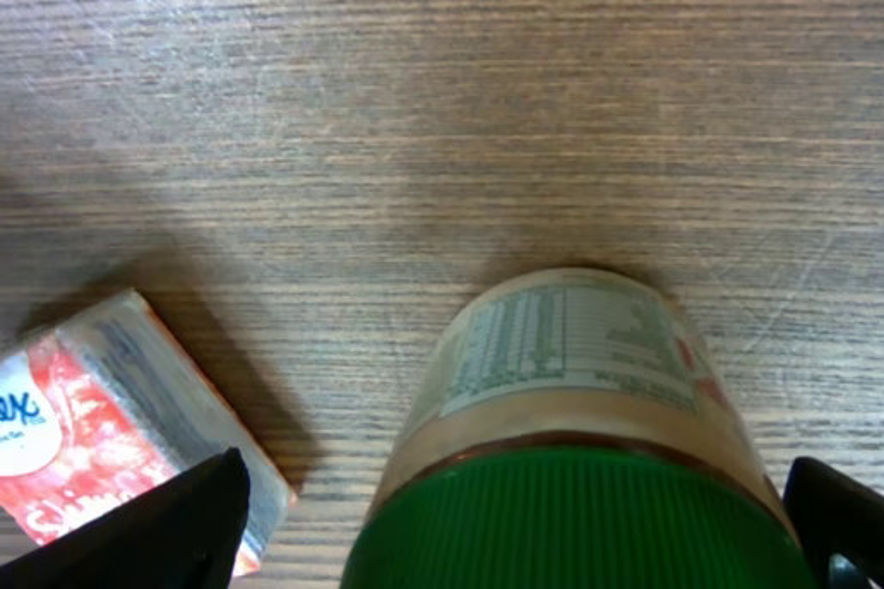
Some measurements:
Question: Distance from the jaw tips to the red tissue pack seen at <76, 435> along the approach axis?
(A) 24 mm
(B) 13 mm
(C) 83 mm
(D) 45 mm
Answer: A

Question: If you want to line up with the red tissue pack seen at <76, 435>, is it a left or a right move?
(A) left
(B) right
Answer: A

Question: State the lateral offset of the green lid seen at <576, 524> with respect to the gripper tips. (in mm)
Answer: 7 mm to the right

